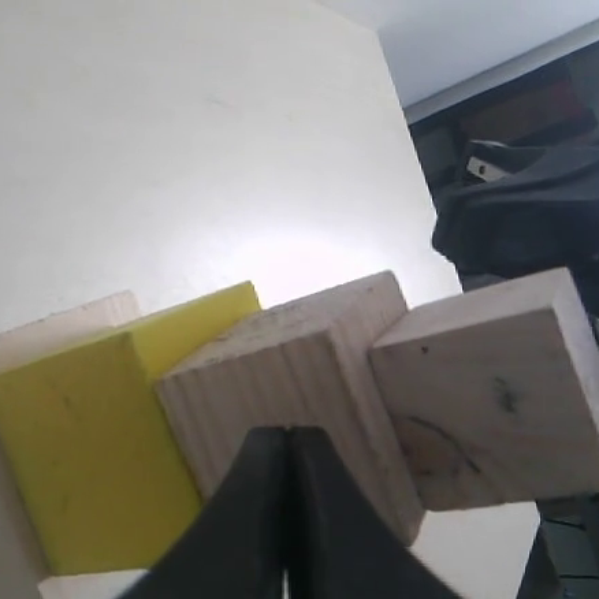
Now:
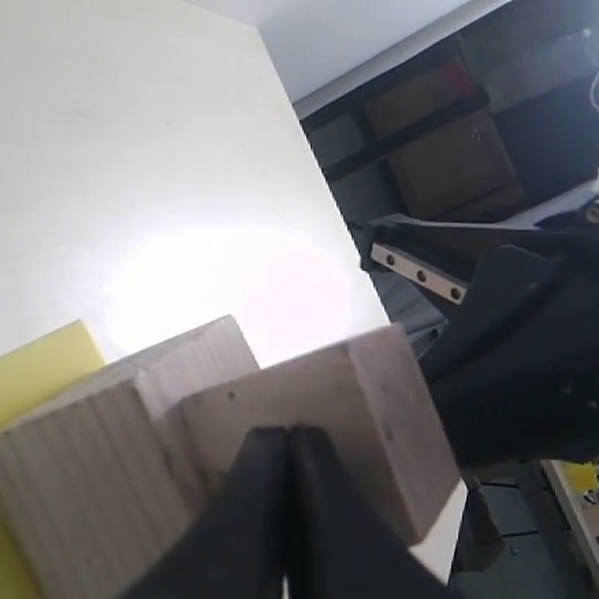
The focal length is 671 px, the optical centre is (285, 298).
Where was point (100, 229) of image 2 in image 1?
[224, 211]
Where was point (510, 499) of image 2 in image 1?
[572, 540]
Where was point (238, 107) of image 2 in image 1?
[354, 109]
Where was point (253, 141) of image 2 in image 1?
[364, 143]
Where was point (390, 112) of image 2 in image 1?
[489, 129]
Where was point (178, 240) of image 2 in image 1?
[289, 230]
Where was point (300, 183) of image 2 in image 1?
[403, 189]
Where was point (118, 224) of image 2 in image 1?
[239, 209]
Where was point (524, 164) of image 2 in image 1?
out of view
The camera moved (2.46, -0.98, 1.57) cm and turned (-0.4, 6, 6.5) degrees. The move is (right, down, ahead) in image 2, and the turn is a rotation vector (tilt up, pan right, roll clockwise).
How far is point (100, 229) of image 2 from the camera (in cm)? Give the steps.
Match in image 1: (224, 211)
Lens distortion: small
With the camera's turn undone = (224, 211) rotated by (0.4, -6, -6.5) degrees = (142, 216)
Parallax in x = 142 - 100 = 42 px
Pixels from centre = 142 - 285 = -143 px
Depth = (focal length · move right - pixels from centre · move ahead) / parallax = (671 · 2.46 - (-143) · 1.57) / 42 = (1650.66 - (-224.51)) / 42 = 1875.17 / 42 = 44.6 cm
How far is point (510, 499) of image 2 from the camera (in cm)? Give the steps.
Match in image 1: (572, 540)
Lens distortion: small
With the camera's turn undone = (572, 540) rotated by (0.4, -6, -6.5) degrees = (516, 497)
Parallax in x = 516 - 510 = 6 px, too small to triangulate
Depth by eye ≈ 294.2 cm
